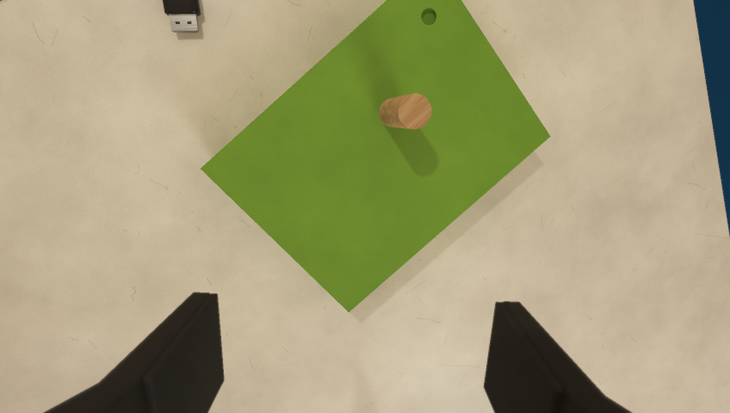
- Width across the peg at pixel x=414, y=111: 1.6 cm
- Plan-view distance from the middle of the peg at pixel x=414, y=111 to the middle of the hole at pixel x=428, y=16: 5.4 cm
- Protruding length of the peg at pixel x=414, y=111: 4.3 cm
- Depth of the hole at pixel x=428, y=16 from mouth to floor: 0.4 cm
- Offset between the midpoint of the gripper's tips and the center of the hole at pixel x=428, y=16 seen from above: 12.0 cm
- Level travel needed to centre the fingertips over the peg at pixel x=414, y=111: 6.7 cm
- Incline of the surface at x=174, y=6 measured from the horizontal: 0°
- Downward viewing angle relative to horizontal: 74°
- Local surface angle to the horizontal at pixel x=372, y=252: 0°
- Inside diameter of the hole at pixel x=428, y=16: 0.9 cm
